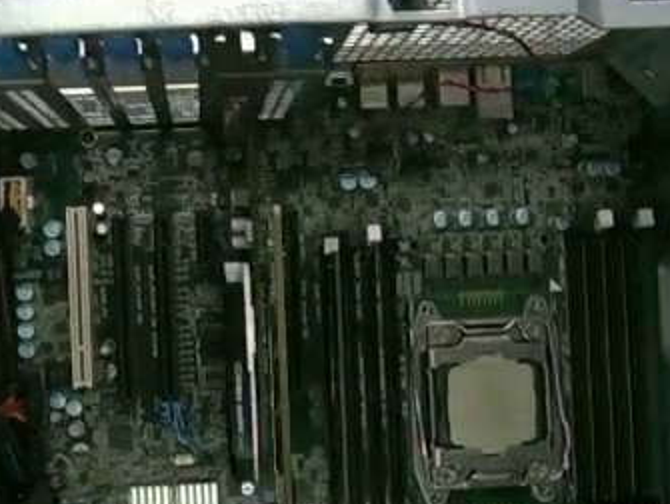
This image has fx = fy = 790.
In this image, the depth of the spot at (337,401) is roughly 39.5 cm.
The nearer to the camera, of the spot at (543,273) and the spot at (13,415), is the spot at (13,415).
In this image, the depth of the spot at (115,191) is roughly 38.0 cm.
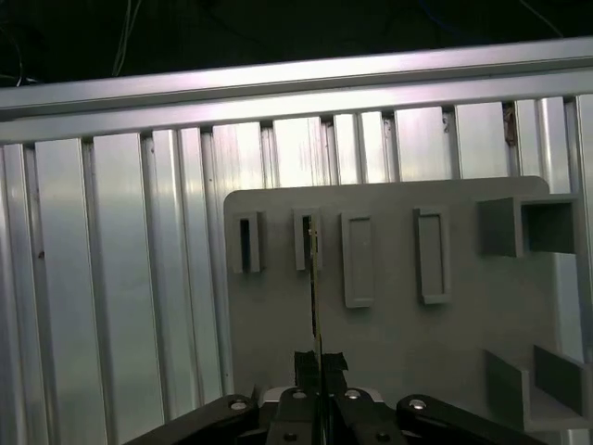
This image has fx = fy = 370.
In this image, the depth of the spot at (371,138) is roughly 23.9 cm.
In this image, the depth of the spot at (117,197) is roughly 24.2 cm.
